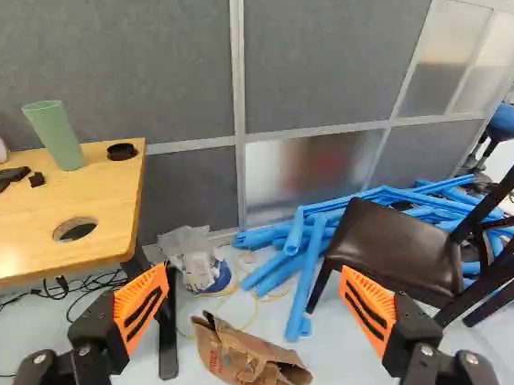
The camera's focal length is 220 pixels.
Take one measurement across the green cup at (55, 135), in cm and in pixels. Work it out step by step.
Actual size: about 8.1 cm
Edges: (41, 141), (70, 129)
Size in pixels = sqrt((70 - 41)^2 + (141 - 129)^2) = 31 px
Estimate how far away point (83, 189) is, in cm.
53.8
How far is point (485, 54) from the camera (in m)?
1.058
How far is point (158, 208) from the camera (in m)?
1.058
